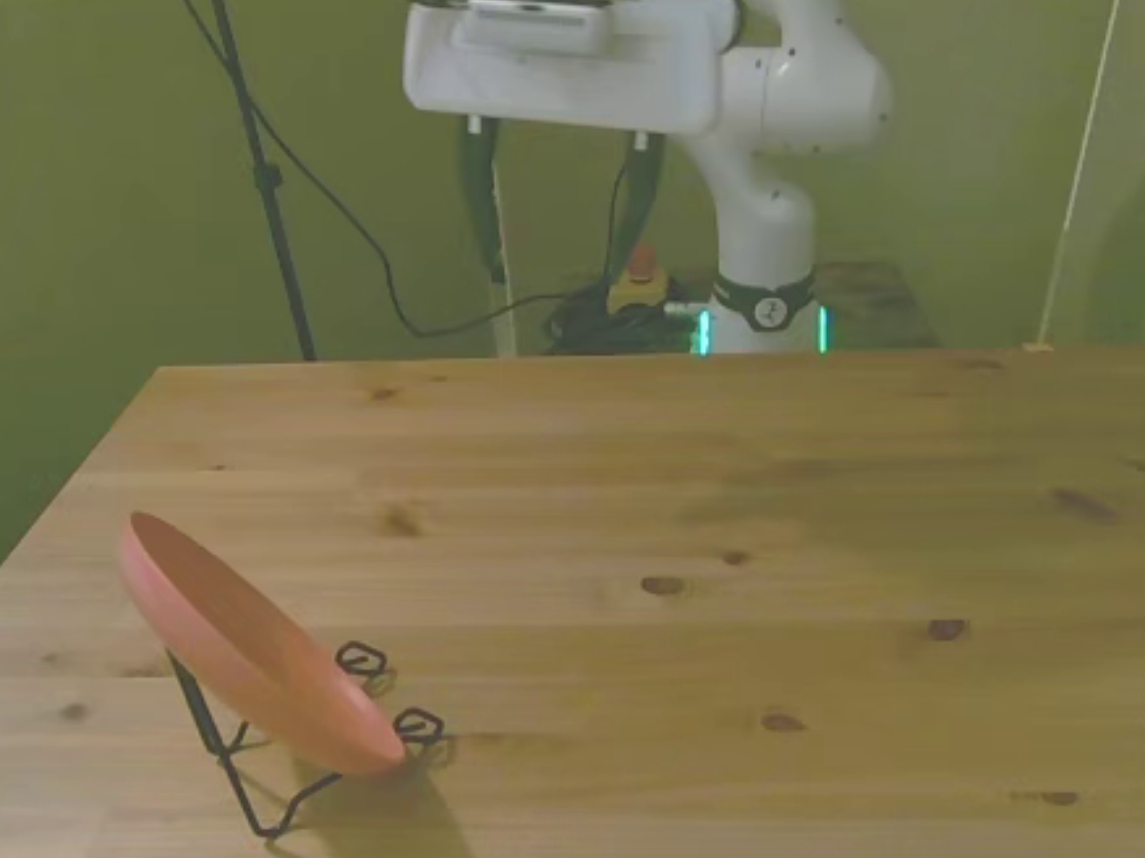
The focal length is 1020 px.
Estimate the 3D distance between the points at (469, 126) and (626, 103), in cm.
10.5
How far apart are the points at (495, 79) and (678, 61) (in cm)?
11.4
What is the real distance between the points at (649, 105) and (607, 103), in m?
0.026
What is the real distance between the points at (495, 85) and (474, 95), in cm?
1.5
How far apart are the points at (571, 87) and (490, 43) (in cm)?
5.8
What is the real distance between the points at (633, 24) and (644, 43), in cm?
1.2
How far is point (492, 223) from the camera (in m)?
0.673
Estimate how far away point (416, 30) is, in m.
0.624
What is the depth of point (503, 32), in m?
0.618
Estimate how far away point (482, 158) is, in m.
0.652
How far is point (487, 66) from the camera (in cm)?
62.5
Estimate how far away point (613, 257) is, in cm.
65.2
